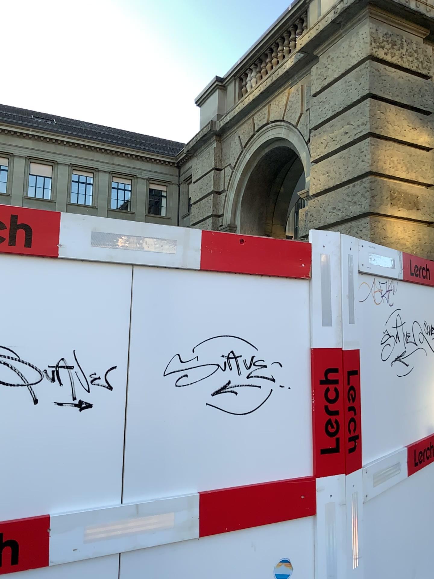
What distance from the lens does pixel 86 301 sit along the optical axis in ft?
5.26

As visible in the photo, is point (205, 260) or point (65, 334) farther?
point (205, 260)

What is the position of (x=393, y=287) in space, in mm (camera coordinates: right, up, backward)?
(926, -21, -2514)

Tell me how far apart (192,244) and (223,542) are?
3.54ft

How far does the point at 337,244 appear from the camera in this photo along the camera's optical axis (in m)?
2.13

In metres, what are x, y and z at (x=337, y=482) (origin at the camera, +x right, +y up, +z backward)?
(0.50, -0.82, -2.00)

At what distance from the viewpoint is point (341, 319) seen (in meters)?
2.15

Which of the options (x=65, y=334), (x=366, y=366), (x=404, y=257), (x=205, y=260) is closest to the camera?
(x=65, y=334)

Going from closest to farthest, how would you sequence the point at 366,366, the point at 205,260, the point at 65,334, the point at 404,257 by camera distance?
the point at 65,334, the point at 205,260, the point at 366,366, the point at 404,257

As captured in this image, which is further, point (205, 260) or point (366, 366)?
point (366, 366)

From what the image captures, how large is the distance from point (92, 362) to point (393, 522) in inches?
68.3

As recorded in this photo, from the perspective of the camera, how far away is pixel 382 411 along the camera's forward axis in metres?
2.45

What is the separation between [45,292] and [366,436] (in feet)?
5.22

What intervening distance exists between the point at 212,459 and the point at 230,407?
20cm

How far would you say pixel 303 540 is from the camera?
1846mm

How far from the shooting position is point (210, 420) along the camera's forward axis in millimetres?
1782

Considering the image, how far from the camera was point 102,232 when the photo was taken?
5.27 feet

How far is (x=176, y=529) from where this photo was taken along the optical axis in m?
1.71

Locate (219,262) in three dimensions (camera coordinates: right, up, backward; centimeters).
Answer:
(1, 8, -179)

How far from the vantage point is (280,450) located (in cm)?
185

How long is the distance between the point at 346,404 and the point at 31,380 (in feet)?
4.34

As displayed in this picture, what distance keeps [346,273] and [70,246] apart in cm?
122
